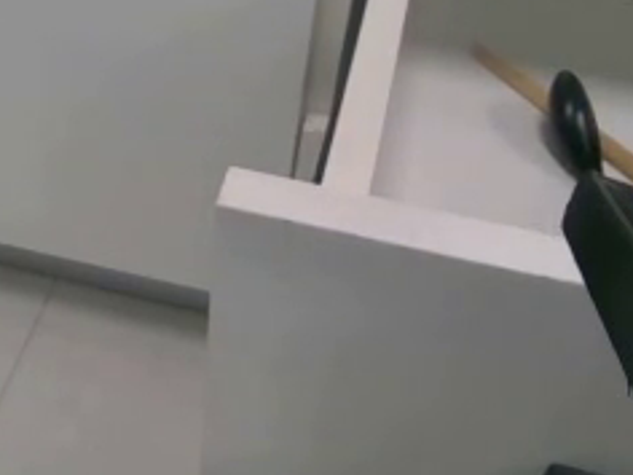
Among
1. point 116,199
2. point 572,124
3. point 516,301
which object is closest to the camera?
point 516,301

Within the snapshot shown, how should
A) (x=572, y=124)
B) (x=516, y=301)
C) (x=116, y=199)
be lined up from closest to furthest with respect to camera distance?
(x=516, y=301) → (x=572, y=124) → (x=116, y=199)

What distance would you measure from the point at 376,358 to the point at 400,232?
0.203 feet

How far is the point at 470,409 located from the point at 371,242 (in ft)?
0.306

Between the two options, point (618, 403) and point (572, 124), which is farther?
point (572, 124)

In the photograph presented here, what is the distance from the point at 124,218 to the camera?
73.2 cm

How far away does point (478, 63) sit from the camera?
0.626 metres

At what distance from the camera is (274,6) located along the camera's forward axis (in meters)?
0.557

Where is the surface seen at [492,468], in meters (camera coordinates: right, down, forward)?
(0.066, 0.090, 0.353)

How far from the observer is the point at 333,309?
0.293 metres

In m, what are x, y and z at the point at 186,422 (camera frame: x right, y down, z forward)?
(-0.122, 0.172, 0.803)

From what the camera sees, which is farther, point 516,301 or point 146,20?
point 146,20

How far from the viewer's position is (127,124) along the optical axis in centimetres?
65.1

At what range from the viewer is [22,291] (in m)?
0.860

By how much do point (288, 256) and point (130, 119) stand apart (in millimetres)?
405

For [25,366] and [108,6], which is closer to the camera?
[108,6]

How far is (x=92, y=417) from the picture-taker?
31.10 inches

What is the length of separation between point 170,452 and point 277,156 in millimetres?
301

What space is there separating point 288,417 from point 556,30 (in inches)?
16.47

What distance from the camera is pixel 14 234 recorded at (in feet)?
2.541

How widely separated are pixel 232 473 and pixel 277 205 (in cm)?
18.3

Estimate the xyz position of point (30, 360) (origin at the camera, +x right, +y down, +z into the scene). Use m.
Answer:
(-0.276, 0.119, 0.814)

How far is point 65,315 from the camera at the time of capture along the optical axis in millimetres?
851
